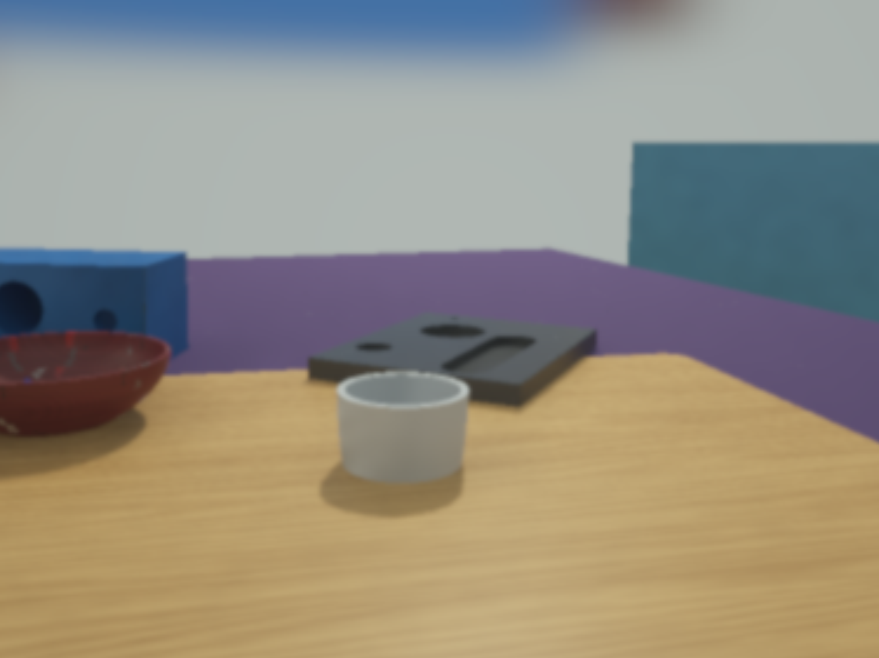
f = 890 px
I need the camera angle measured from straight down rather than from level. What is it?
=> 78 deg
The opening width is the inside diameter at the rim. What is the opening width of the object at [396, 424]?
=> 4.2 cm
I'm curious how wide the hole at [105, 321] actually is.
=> 1.2 cm
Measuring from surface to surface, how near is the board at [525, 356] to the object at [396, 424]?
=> 6.0 cm
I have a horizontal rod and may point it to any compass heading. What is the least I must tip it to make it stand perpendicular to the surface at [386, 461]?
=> 6 deg
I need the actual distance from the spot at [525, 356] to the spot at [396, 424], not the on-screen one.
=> 15.6 cm
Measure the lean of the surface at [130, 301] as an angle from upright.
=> 0 deg
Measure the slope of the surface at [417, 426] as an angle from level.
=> 88 deg
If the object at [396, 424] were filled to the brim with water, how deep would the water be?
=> 2.2 cm
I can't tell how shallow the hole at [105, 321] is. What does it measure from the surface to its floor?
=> 0.6 cm
